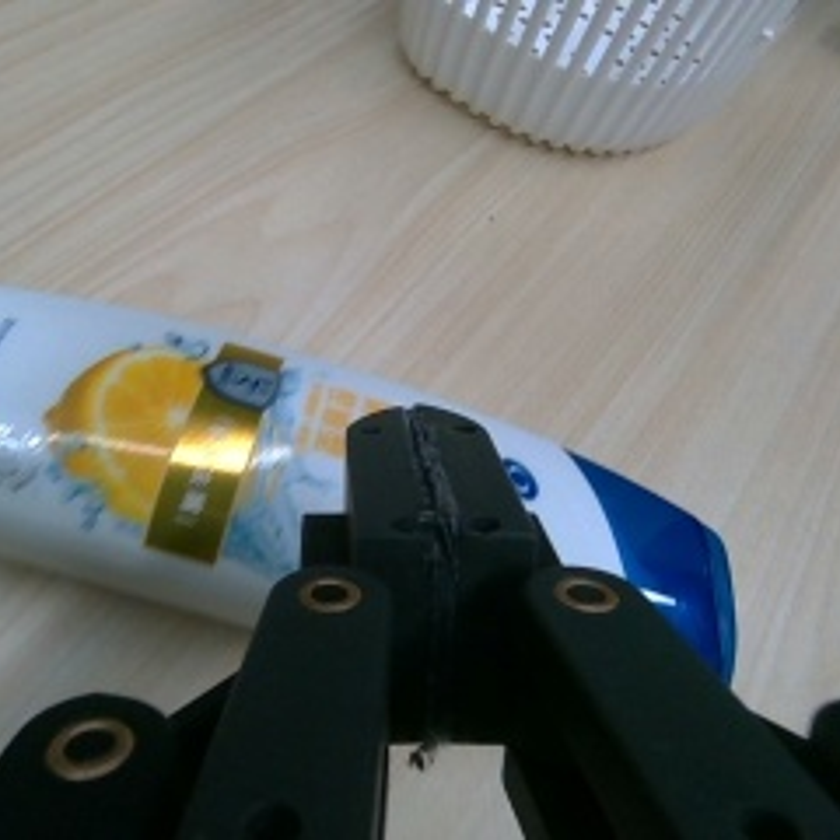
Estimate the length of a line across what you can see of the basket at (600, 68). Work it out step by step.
Actual size: about 10.2 cm
Edge pixels: (421, 77), (743, 77)
Size in pixels = 743 - 421 = 322 px
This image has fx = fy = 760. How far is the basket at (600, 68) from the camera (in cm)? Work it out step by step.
Distance from the camera = focal length * actual size / size in pixels = 760 * 10.2 / 322 = 24.1 cm
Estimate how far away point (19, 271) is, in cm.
19.4
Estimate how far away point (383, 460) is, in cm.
9.3
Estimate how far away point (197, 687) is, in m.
0.155
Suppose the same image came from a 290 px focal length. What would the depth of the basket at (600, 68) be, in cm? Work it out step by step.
Distance from the camera = focal length * actual size / size in pixels = 290 * 10.2 / 322 = 9.2 cm
